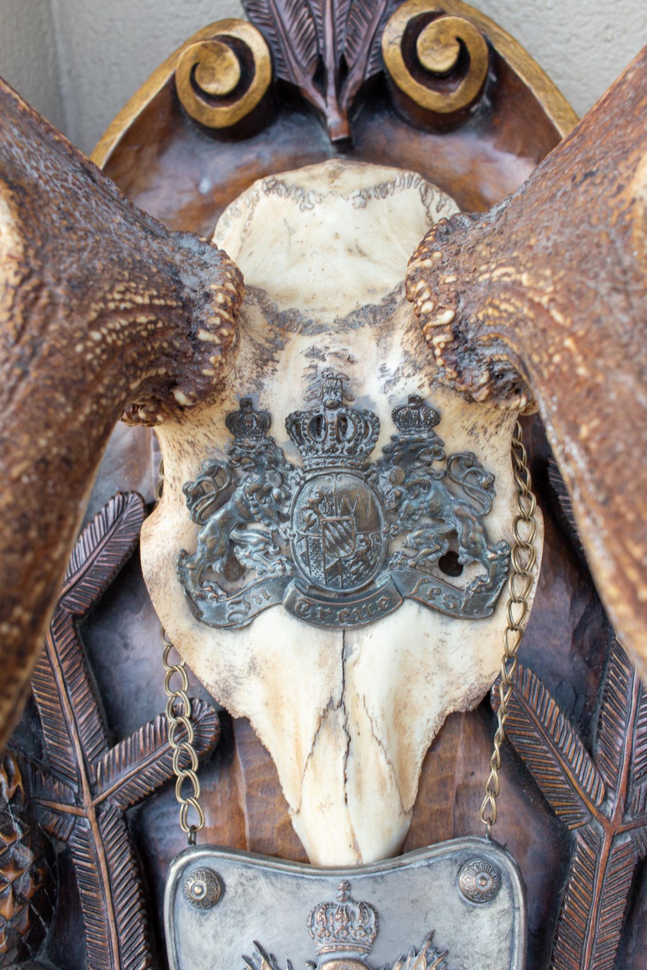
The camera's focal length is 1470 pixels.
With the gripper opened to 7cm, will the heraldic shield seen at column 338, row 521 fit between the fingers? No
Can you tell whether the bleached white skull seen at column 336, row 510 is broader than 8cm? Yes
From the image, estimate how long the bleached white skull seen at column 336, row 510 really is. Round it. 28cm
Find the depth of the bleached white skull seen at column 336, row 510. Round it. 58cm
